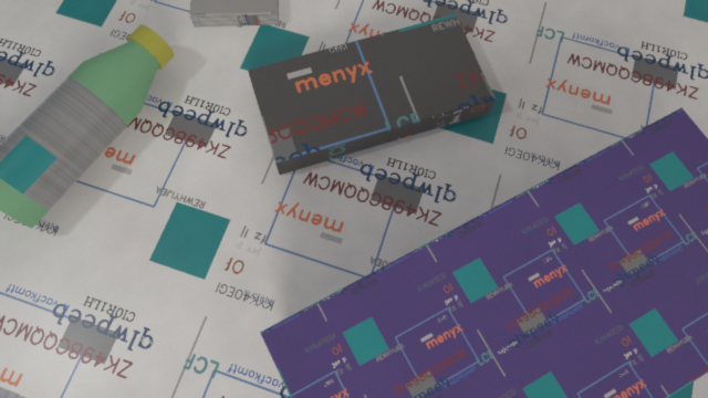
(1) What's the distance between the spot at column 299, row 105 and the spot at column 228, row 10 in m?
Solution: 0.102
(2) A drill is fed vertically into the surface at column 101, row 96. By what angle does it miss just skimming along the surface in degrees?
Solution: 55
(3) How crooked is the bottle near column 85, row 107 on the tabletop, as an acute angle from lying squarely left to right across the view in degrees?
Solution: 55
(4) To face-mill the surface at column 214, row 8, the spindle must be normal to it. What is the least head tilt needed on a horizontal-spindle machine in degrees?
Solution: 89
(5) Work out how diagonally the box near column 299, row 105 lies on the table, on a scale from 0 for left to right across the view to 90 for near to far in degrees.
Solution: 18
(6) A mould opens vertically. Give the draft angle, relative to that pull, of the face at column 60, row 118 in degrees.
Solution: 75
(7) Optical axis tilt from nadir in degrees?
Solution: 19
